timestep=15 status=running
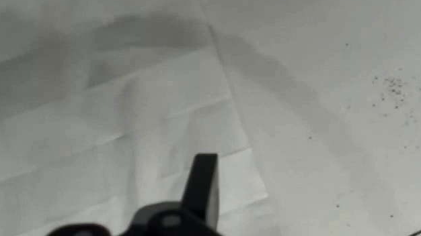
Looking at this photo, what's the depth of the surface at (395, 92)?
About 229 millimetres.
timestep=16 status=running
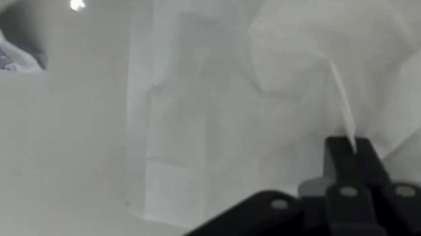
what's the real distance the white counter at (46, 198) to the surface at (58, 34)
About 73 millimetres.
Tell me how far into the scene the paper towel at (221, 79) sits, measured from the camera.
About 182 millimetres.
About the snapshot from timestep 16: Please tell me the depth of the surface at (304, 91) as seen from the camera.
About 169 millimetres.
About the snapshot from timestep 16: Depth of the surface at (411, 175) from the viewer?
About 159 millimetres.
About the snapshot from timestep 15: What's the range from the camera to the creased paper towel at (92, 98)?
About 232 millimetres.
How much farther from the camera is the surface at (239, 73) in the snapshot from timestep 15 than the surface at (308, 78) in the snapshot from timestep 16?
61 millimetres.
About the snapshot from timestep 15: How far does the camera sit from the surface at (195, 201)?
About 128 millimetres.
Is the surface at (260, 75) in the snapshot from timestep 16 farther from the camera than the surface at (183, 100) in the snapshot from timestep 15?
No.
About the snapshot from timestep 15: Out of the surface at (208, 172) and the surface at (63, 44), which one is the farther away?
The surface at (63, 44).
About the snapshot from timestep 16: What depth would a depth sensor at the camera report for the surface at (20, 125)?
About 232 millimetres.
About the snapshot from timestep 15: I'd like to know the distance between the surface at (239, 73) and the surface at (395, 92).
About 75 millimetres.
